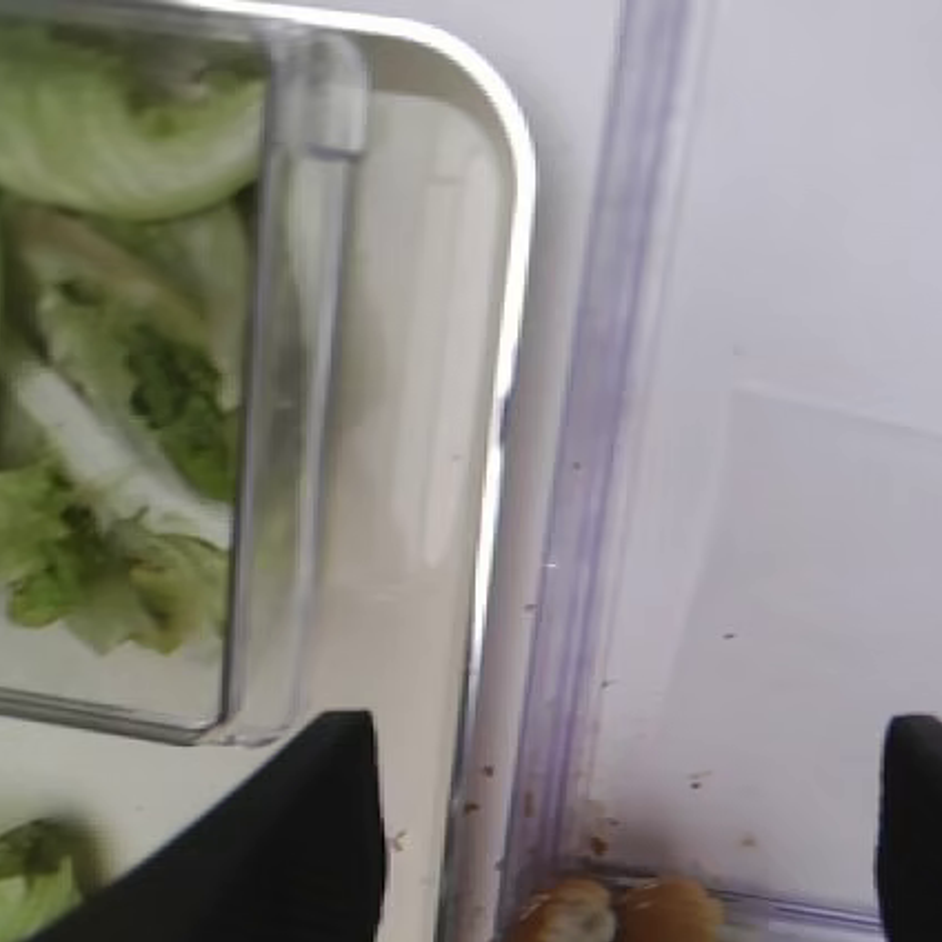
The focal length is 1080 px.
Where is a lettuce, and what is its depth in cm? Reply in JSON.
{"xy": [52, 112], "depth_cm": 21.2}
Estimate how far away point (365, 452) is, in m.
0.252
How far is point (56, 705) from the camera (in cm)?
27.4
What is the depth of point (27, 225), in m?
0.220
